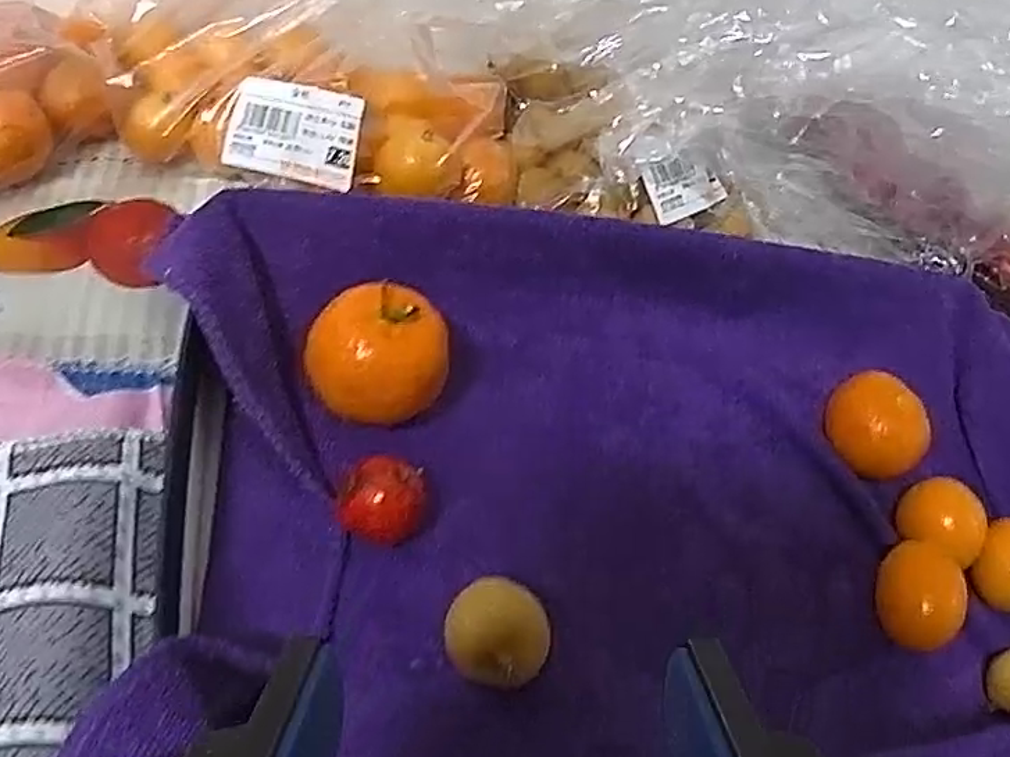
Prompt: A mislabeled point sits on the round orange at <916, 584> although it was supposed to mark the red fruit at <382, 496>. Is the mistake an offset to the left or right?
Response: right

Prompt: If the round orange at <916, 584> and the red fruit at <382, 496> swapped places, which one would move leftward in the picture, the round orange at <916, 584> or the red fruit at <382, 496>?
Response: the round orange

